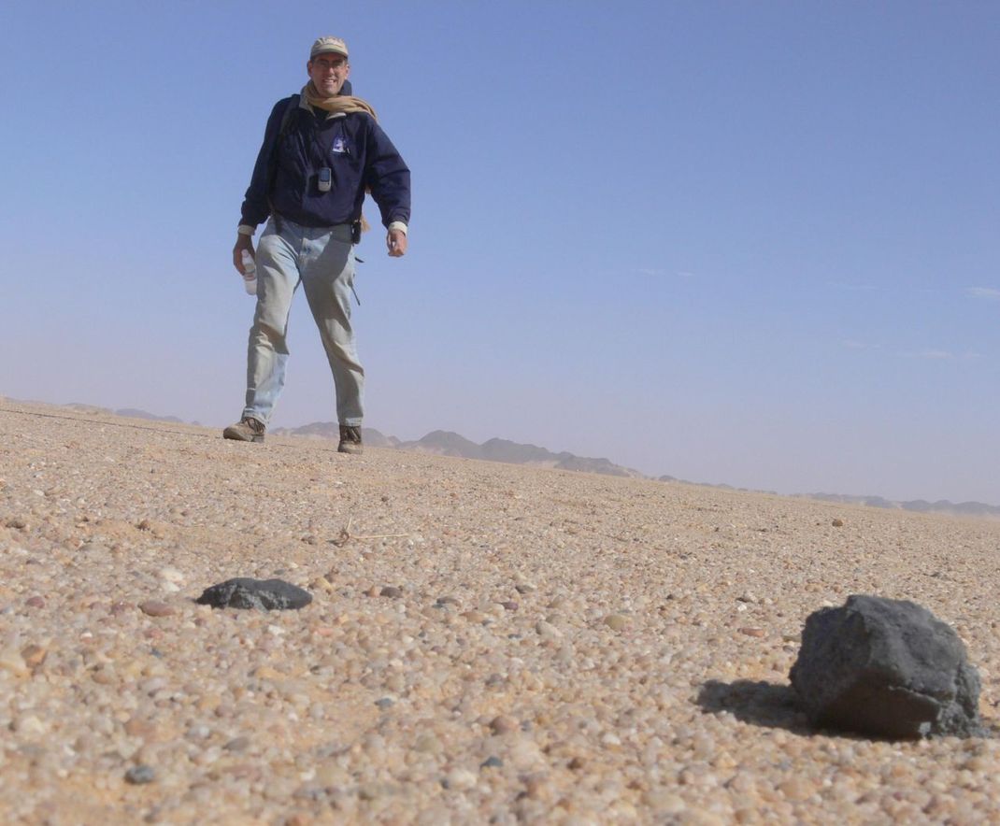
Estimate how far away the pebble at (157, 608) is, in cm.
223.0
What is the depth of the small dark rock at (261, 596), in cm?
238.1
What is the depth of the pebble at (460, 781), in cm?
160.4
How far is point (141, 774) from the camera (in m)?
1.493
